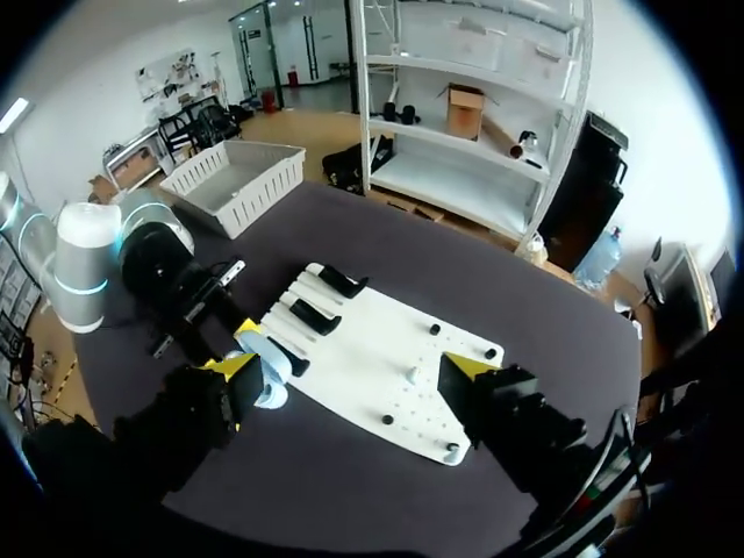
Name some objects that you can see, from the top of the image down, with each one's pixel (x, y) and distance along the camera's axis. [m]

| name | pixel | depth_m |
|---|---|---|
| cardboard box | [465, 105] | 0.923 |
| black office chair | [216, 124] | 1.951 |
| white metal shelf | [433, 131] | 1.149 |
| black office chair | [174, 133] | 2.122 |
| black backpack | [343, 169] | 1.671 |
| white plastic basket | [228, 186] | 0.539 |
| white metal shelf | [501, 208] | 1.378 |
| cardboard box | [431, 213] | 1.527 |
| white pegboard | [379, 370] | 0.262 |

